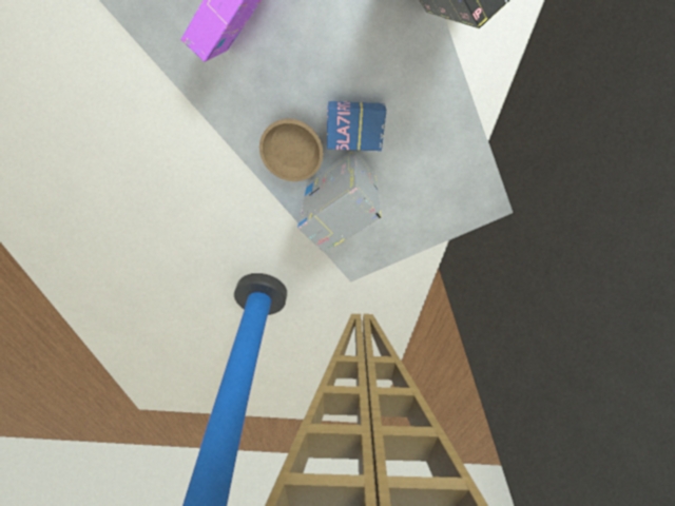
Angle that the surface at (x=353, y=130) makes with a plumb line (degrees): 90
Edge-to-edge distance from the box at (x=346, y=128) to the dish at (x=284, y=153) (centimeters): 0.6
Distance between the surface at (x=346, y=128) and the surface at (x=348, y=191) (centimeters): 7.9
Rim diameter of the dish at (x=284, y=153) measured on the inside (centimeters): 6.6
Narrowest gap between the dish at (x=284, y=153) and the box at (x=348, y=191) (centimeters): 1.0
